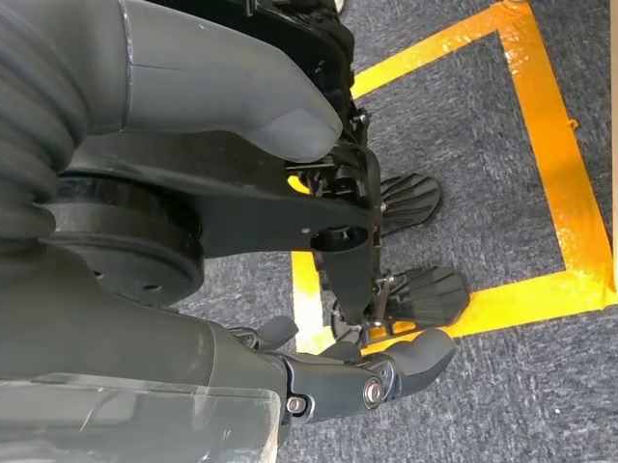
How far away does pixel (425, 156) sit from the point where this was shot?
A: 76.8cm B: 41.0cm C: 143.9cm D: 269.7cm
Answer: A
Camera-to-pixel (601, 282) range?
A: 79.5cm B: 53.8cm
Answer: B
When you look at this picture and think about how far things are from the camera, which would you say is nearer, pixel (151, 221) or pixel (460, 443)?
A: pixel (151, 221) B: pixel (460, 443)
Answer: A
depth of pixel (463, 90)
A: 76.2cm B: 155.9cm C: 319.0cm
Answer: A
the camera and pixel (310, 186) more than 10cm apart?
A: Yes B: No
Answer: A
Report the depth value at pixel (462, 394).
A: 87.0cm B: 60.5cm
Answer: B
